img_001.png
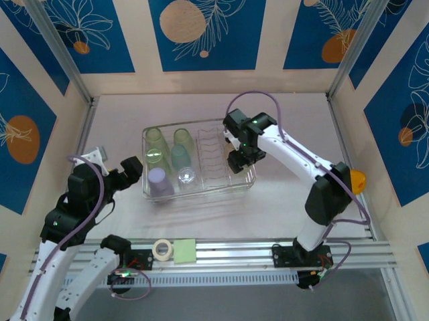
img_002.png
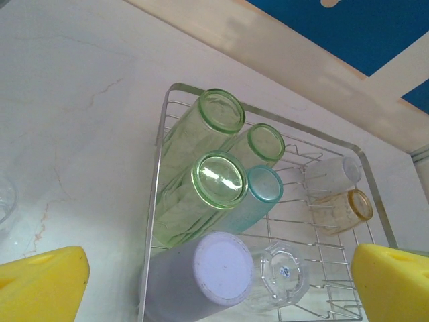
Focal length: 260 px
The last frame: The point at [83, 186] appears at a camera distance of 34.8 cm.
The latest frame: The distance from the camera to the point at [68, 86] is 40.6 cm.
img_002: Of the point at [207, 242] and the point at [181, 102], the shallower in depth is the point at [207, 242].
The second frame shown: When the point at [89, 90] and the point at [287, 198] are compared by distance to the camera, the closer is the point at [89, 90].
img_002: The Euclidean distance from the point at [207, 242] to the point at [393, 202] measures 65.6 cm.
